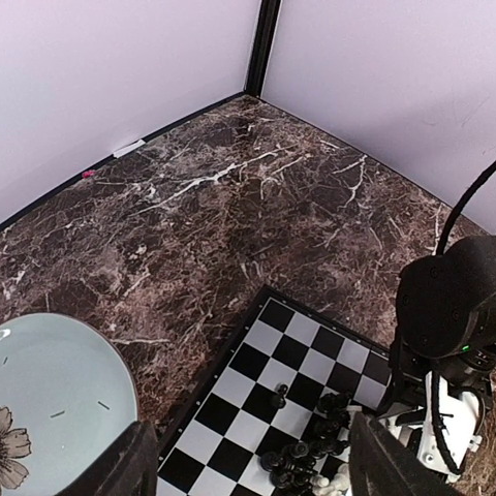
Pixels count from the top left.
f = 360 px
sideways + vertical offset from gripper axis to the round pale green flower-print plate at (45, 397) left by 19.6 cm, then down by 15.9 cm
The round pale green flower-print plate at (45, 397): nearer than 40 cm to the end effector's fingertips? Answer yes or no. yes
